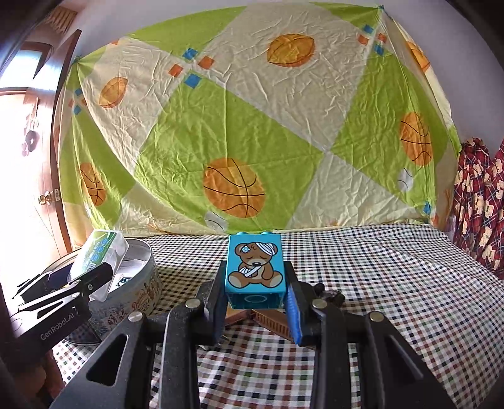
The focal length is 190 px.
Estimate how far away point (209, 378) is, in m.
0.14
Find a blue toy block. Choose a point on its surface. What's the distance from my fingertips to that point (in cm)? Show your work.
Where the fingertips would meet: at (255, 270), depth: about 12.9 cm
Blue toy block: at (254, 284), depth: about 9.5 cm
Forward = object depth - fingertip depth = 9.5 - 12.9 = -3.4 cm
Right of the fingertips: about -0.1 cm
Down from the fingertips: about -0.2 cm
Straight-line distance = sqrt(forward^2 + right^2 + down^2) = sqrt((-3.4)^2 + (-0.1)^2 + (-0.2)^2) = 3.4 cm
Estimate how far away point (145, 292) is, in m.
0.23
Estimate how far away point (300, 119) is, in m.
0.42
